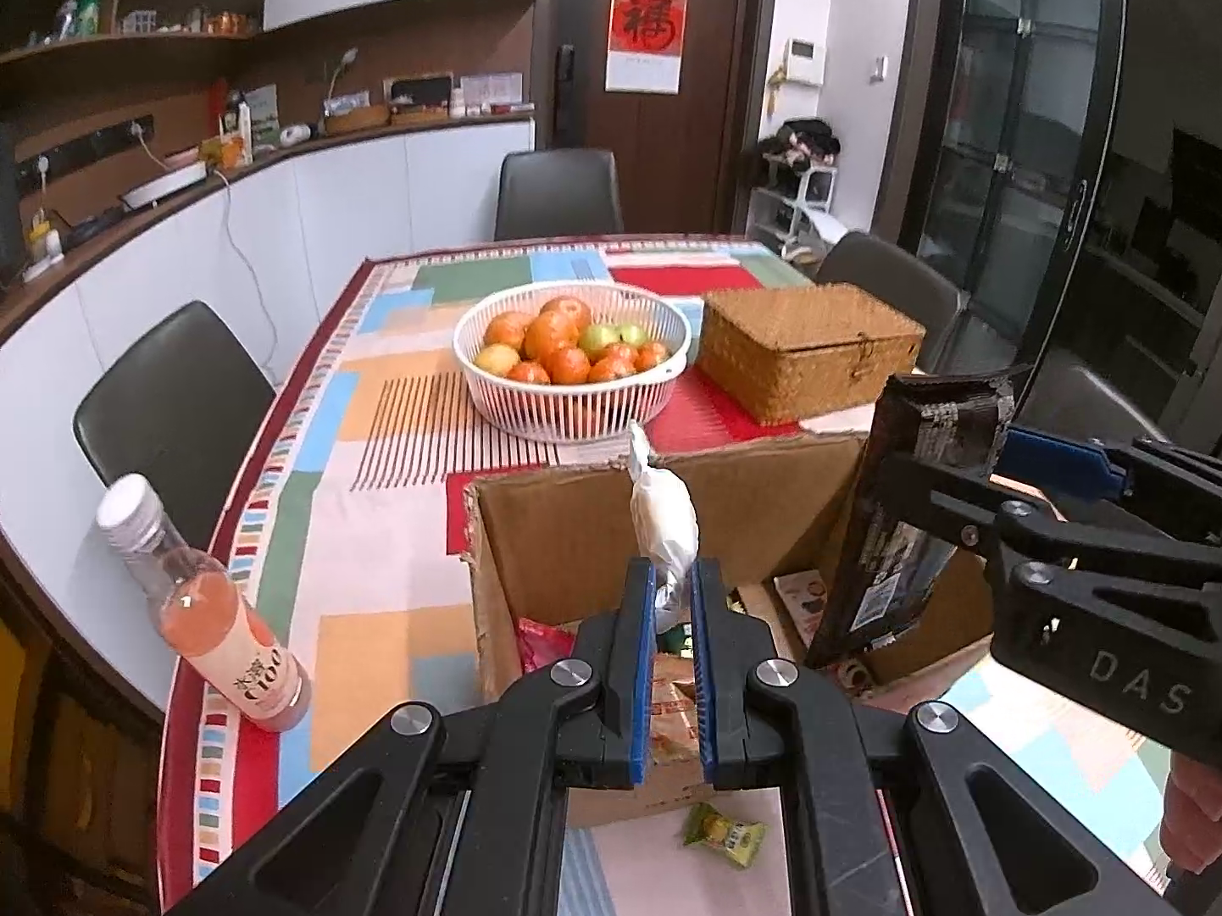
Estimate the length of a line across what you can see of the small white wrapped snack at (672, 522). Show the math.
Actual size ≈ 1.6 cm
Edges: (634, 531), (696, 517)
Size in pixels = √((696 − 634)² + (531 − 517)²) = 64 px
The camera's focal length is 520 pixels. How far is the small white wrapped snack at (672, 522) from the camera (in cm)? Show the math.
Distance from the camera = focal length × actual size ÷ size in pixels = 520 × 1.6 ÷ 64 = 13.0 cm
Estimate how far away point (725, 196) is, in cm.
224.8
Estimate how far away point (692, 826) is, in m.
0.235
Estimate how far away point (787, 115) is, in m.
1.965
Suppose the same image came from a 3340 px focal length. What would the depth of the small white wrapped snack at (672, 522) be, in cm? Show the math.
Distance from the camera = focal length × actual size ÷ size in pixels = 3340 × 1.6 ÷ 64 = 83.5 cm
